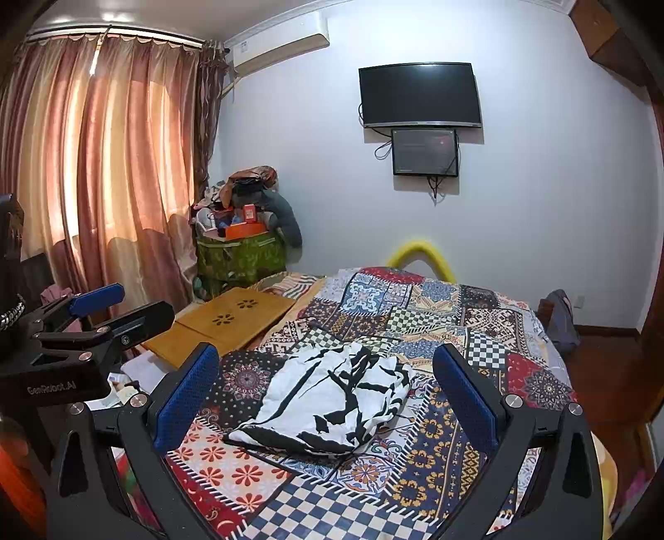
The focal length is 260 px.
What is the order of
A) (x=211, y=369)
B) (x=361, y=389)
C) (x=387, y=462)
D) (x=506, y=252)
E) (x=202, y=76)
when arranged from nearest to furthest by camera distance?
1. (x=211, y=369)
2. (x=387, y=462)
3. (x=361, y=389)
4. (x=506, y=252)
5. (x=202, y=76)

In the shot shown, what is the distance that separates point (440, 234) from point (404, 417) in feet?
4.512

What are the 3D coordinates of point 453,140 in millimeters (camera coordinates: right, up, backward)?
(735, 768, -1177)

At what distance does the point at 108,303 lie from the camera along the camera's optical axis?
0.560ft

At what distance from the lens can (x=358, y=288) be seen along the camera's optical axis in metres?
0.878

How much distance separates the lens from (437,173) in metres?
1.292

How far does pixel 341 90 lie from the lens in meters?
1.419

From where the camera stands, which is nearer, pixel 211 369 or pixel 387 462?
pixel 211 369

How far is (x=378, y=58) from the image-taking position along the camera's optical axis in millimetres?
1224

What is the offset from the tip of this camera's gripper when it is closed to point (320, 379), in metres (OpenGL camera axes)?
(-0.007, -0.146, -0.299)

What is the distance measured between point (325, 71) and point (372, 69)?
1.293ft

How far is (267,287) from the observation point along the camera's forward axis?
1.194 m

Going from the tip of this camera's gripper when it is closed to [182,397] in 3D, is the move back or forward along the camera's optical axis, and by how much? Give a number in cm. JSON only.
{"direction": "back", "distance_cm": 5.1}

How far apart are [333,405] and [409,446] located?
131 millimetres

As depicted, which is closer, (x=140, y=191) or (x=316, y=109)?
(x=140, y=191)

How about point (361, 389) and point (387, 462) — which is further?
point (361, 389)

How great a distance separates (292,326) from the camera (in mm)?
735

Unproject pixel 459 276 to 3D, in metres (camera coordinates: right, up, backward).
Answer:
(0.875, -0.001, -1.501)

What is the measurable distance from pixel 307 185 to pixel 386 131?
0.682 metres

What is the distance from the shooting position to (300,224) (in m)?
1.892

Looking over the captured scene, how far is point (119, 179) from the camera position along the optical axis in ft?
3.884

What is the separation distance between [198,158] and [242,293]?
4.817ft

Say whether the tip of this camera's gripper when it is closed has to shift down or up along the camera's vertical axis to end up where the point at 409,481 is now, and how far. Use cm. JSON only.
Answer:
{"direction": "down", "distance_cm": 20.4}

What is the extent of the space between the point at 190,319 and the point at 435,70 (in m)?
1.816

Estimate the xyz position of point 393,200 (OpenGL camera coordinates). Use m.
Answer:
(0.440, 0.480, -1.546)

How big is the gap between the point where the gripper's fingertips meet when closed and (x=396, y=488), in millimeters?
227

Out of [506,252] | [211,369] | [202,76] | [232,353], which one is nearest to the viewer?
[211,369]
